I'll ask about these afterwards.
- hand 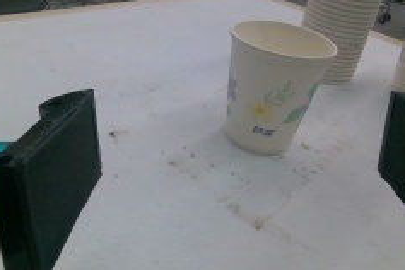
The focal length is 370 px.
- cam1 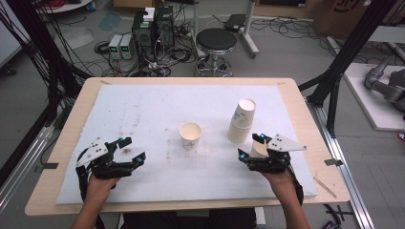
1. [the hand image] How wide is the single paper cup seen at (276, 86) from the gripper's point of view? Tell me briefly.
The single paper cup seen at (276, 86) is approximately 0.060m in width.
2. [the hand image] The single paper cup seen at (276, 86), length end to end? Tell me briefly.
Measured end to end, the single paper cup seen at (276, 86) is approximately 0.099m.
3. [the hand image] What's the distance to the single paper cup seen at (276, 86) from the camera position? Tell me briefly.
The distance between the lens and the single paper cup seen at (276, 86) is 0.237m.
